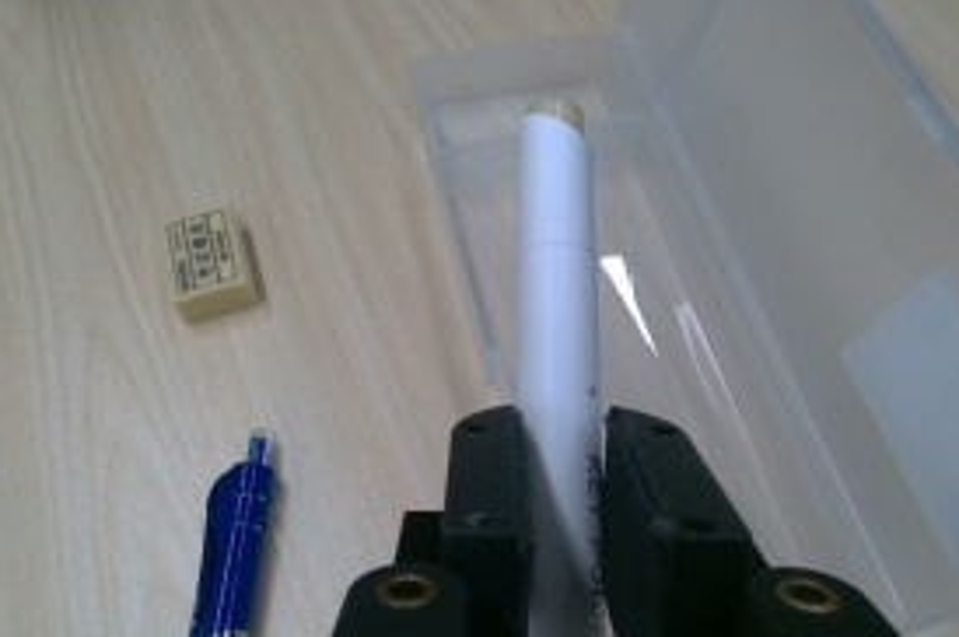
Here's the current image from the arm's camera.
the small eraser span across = 0.023 m.
